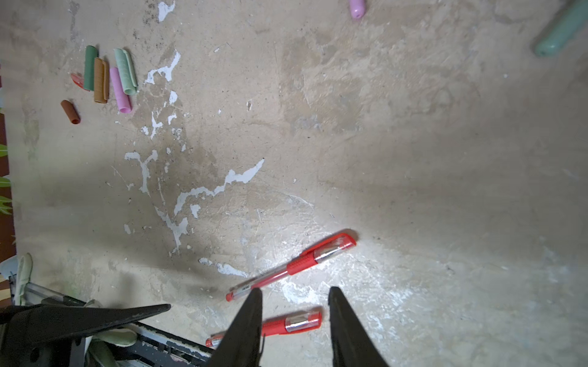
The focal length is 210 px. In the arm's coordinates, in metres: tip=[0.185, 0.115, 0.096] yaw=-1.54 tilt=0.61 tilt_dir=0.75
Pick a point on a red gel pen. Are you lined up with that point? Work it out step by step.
Red gel pen: pixel (340, 242)
Where the gripper would land, going straight down: (336, 247)
Error right in the image ≈ 0.003 m
Error up in the image ≈ 0.003 m
Image right, in the arm's axes = (cos(yaw), sin(yaw)) = (cos(-1.54), sin(-1.54)) = (0.031, -1.000)
Image up, in the arm's axes = (-sin(yaw), cos(yaw)) = (1.000, 0.031)
Move = error right × image right + error up × image up = 0.003 × (0.031, -1.000) + 0.003 × (1.000, 0.031) = (0.003, -0.003) m
Target = tip + move = (0.185, 0.115) + (0.003, -0.003) = (0.188, 0.112) m
Length of the move = √(0.003² + (-0.003)²) = 0.004 m
Lined up (within 0.02 m)? 0.004 < 0.02, so yes
